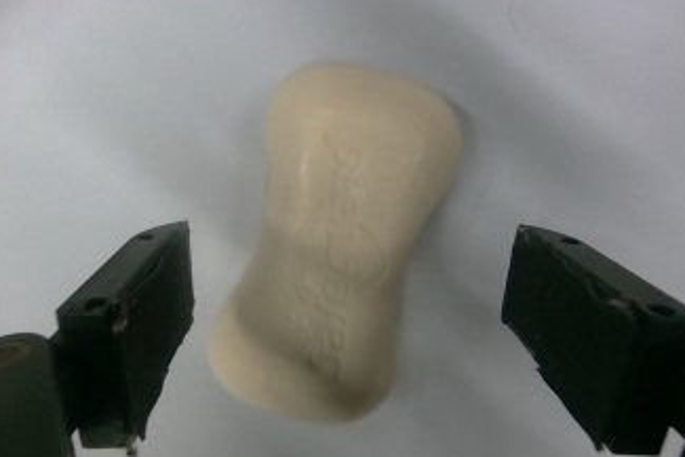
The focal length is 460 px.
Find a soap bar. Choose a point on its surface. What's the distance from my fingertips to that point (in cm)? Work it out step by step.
Where the fingertips would meet: pixel (339, 258), depth ≈ 11.2 cm
Soap bar: pixel (363, 135), depth ≈ 10.8 cm
Forward = object depth - fingertip depth = 10.8 - 11.2 = -0.4 cm
Right of the fingertips ≈ 0.5 cm
Down from the fingertips ≈ -2.9 cm
Distance = √(forward² + right² + down²) = √((-0.4)² + 0.5² + (-2.9)²) = 3.0 cm
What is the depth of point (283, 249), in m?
0.11
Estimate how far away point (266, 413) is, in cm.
15.1
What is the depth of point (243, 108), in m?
0.14
